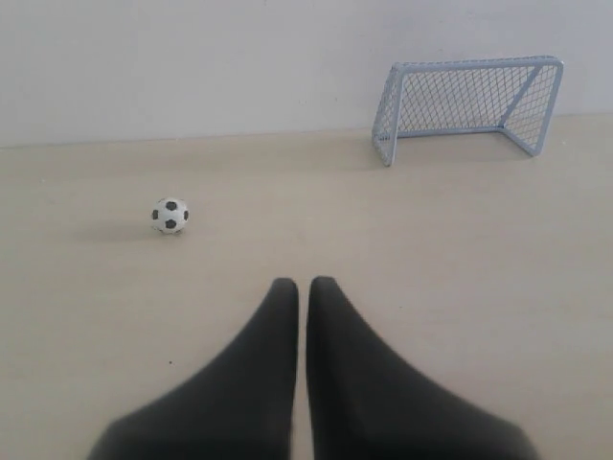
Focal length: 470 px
**Question:** What is the distance between the camera and the spot at x=250, y=116 (meters)?
**Answer:** 0.678 meters

**Question:** How far is the spot at x=366, y=83 from me, looking through this camera (meters)?
**Answer:** 0.680 meters

**Question:** The spot at x=56, y=217 and the spot at x=157, y=47: how much farther off is the second one (meters)?
**Answer:** 0.094 meters

**Question:** What's the camera depth reading for the spot at x=242, y=60 (meters)?
**Answer:** 0.631 meters

**Question:** Let me check the distance from the spot at x=157, y=47 to the spot at x=366, y=83. (in meters)
**Answer:** 0.287 meters

**Question:** I want to know how far the spot at x=259, y=101 is from the camera. (in meters)
**Answer:** 0.667 meters

